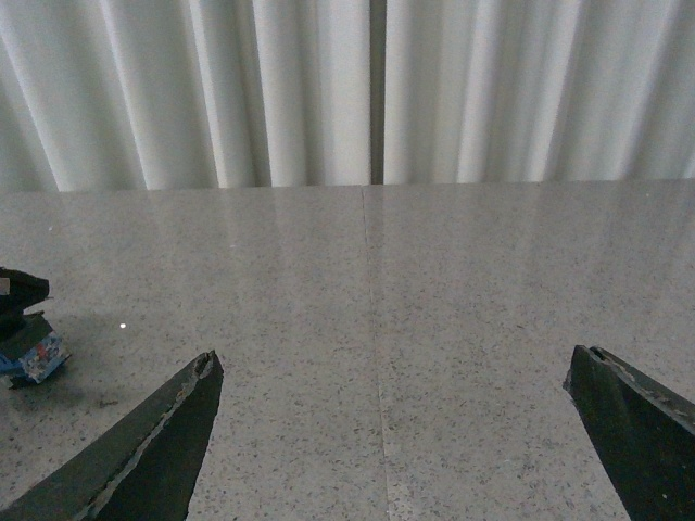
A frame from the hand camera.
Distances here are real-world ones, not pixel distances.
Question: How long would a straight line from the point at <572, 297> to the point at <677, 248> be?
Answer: About 19.2 cm.

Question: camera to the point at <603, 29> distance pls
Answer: Roughly 60.3 cm from the viewpoint.

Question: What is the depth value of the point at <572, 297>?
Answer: Maybe 40.9 cm.

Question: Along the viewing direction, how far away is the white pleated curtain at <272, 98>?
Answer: Estimated at 63.7 cm.

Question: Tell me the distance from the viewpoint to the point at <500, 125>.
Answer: It's roughly 66.9 cm from the lens.

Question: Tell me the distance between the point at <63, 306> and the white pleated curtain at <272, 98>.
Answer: I get 40.1 cm.

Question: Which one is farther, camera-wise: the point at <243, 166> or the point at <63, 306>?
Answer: the point at <243, 166>

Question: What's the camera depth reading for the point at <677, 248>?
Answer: The camera is 49.3 cm from the point at <677, 248>.

